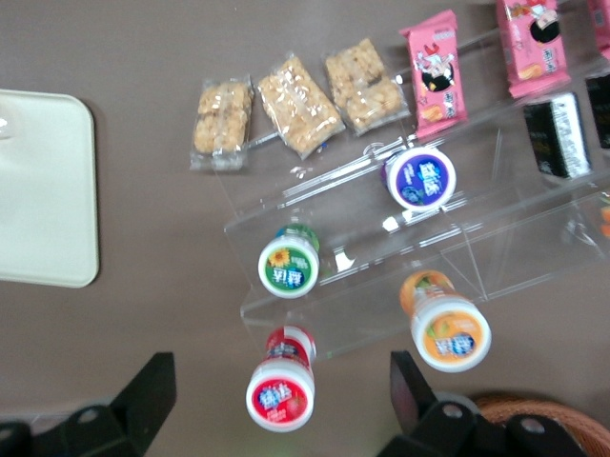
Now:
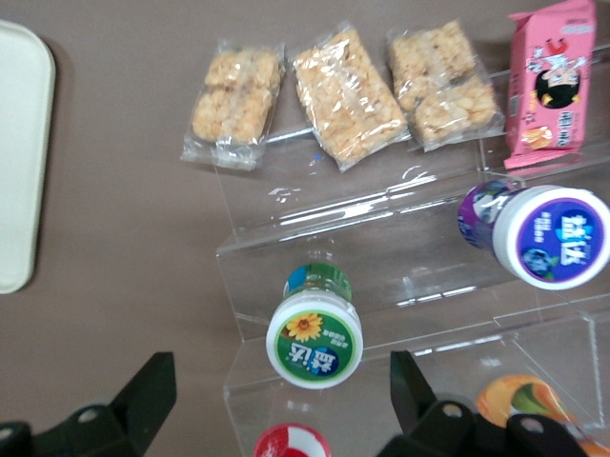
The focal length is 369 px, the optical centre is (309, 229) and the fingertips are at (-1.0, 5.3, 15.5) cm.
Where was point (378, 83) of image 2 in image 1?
[318, 93]
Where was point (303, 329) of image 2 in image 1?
[279, 259]
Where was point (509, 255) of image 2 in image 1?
[393, 193]
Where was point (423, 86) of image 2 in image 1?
[350, 89]
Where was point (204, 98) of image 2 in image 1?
[199, 124]
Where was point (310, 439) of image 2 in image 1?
[297, 330]
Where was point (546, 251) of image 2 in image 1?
[415, 188]
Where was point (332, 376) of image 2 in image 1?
[301, 286]
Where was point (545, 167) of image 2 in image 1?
[443, 132]
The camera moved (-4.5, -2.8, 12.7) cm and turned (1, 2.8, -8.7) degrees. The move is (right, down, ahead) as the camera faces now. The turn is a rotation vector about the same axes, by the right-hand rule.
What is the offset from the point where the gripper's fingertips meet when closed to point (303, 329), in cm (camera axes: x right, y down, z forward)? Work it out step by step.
Match in image 1: (279, 259)
Lens distortion: small
With the camera's turn undone = (279, 259) rotated by (-1, -2.8, 8.7) degrees = (256, 259)
Disparity in y = 259 - 329 = -70 px
Pixels from centre = 259 - 229 = 30 px
Depth = (focal length · move down - pixels from centre · move ahead) / disparity = (369 · (-2.8) - 30 · 12.7) / (-70) = (-1033.2 - 381) / (-70) = -1414.2 / (-70) = 20.2 cm
Right of the camera = (x - centre x) · depth / focal length = (303 - 309) · 20.2 / 369 = -0.3 cm
Down from the camera = (y - centre y) · depth / focal length = (329 - 229) · 20.2 / 369 = 5.5 cm
From the fingertips = (right, down, depth) - fingertips = (-0.3, 5.5, 20.2) - (-1.0, 5.3, 15.5) = (0.7, 0.2, 4.7) cm
Between the fingers? no
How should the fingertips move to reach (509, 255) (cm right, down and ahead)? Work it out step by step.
Match in image 1: (393, 193)
Lens distortion: small
With the camera's turn undone = (393, 193) rotated by (-1, -2.8, 8.7) degrees = (378, 211)
Disparity in x = 378 - 509 = -131 px
Pixels from centre = 378 - 309 = 69 px
Depth = (focal length · move right - pixels from centre · move ahead) / disparity = (369 · (-4.5) - 69 · 12.7) / (-131) = (-1660.5 - 876.3) / (-131) = -2536.8 / (-131) = 19.4 cm
Right of the camera = (x - centre x) · depth / focal length = (509 - 309) · 19.4 / 369 = 10.5 cm
Down from the camera = (y - centre y) · depth / focal length = (255 - 229) · 19.4 / 369 = 1.4 cm
From the fingertips = (right, down, depth) - fingertips = (10.5, 1.4, 19.4) - (-1.0, 5.3, 15.5) = (11.5, -3.9, 3.9) cm
Between the fingers? no
